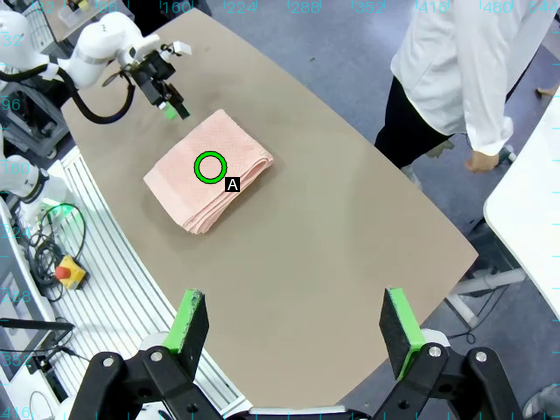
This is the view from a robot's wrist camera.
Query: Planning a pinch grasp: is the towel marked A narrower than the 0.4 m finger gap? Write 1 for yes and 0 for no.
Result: 1
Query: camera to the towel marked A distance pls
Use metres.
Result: 0.676 m.
